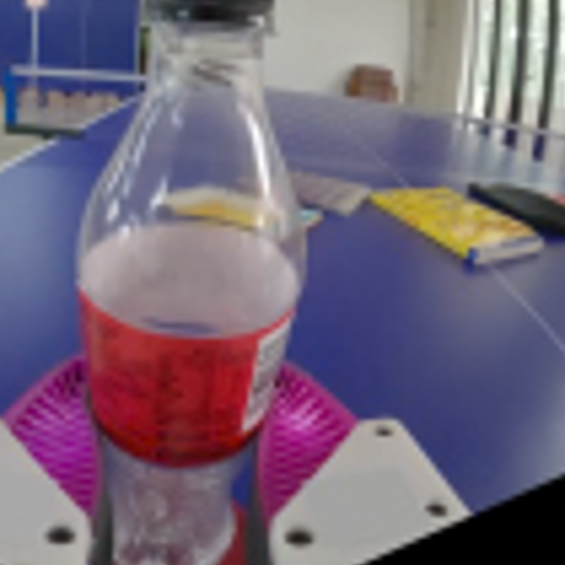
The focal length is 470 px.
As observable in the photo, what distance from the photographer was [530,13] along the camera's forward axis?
4.063 metres

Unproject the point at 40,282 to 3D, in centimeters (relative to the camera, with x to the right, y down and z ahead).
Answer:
(-22.6, 0.8, 40.6)

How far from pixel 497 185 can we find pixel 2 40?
6445 millimetres

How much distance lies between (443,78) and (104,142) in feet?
19.952

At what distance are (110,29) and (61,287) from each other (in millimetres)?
5942

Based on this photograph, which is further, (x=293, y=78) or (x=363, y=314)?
(x=293, y=78)

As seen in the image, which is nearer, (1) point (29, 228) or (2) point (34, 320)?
(2) point (34, 320)

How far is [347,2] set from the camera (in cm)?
554.7

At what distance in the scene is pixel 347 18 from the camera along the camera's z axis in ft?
18.535

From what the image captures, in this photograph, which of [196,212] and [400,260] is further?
[400,260]

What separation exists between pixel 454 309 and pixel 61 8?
6298 millimetres

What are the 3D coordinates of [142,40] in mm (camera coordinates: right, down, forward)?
(-1751, -3114, 5318)

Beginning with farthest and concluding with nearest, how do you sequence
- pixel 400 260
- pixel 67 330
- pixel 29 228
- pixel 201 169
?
pixel 400 260 → pixel 29 228 → pixel 67 330 → pixel 201 169

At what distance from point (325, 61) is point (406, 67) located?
3.991 feet

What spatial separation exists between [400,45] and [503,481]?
22.144 ft

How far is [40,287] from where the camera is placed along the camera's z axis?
0.398 metres

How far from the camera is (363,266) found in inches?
21.78

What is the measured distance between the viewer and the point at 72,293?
15.90 inches

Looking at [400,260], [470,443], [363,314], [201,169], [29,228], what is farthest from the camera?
[400,260]

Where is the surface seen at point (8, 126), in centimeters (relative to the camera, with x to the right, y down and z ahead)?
(-65.2, -35.6, 94.3)

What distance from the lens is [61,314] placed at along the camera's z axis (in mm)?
371

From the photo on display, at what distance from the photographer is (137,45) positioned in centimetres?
520.4

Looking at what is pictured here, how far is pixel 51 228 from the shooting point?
51.7cm
